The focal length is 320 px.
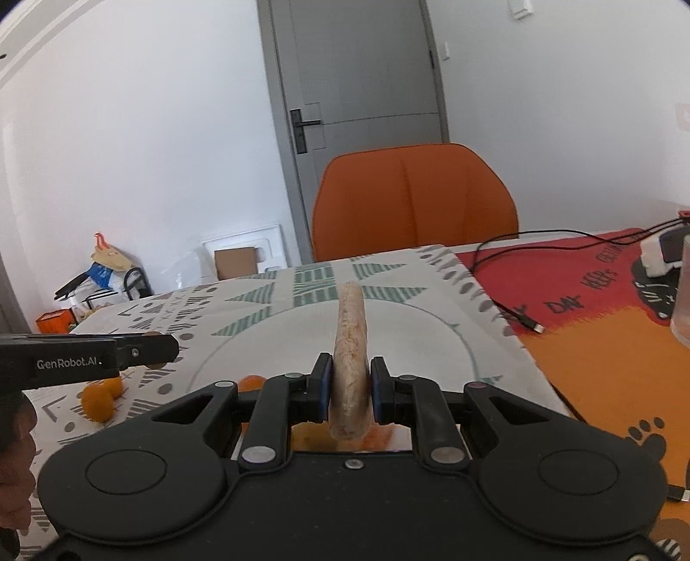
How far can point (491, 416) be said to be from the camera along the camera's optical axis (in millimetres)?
69

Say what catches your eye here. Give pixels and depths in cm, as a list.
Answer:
- patterned cloth (180,310): 42.3 cm
- plate (275,341): 27.9 cm
- orange chair (414,198): 73.8 cm

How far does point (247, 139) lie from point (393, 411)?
167.8cm

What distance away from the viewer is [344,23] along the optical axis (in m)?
1.243

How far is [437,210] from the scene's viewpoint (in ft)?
2.393

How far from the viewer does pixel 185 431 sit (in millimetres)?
59

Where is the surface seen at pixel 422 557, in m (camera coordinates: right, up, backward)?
(0.010, -0.038, -0.033)

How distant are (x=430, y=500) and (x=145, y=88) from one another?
203.4 cm

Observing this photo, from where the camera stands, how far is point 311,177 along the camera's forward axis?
156.8cm

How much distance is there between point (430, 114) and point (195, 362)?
162.6 centimetres

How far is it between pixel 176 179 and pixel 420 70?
142.4 centimetres

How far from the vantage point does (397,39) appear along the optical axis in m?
1.300

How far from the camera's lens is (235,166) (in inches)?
59.65

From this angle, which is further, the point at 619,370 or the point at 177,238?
the point at 177,238

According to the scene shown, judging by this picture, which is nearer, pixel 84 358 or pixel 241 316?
pixel 84 358

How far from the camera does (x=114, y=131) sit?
1321mm

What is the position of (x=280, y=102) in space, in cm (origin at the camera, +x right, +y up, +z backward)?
(-36.6, 91.0, -139.4)

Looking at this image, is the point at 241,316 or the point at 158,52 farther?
the point at 158,52
